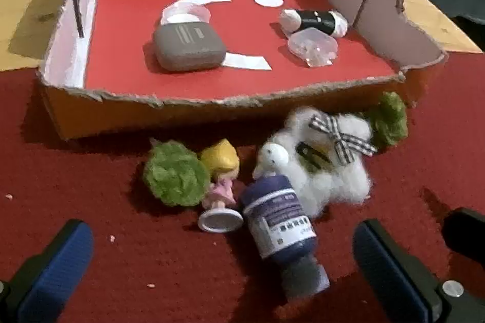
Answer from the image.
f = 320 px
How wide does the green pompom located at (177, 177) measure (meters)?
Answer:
0.032 m
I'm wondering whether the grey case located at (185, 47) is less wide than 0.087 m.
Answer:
yes
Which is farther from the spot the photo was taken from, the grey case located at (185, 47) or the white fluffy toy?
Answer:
the grey case
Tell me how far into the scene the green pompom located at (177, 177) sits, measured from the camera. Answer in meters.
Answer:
0.143 m
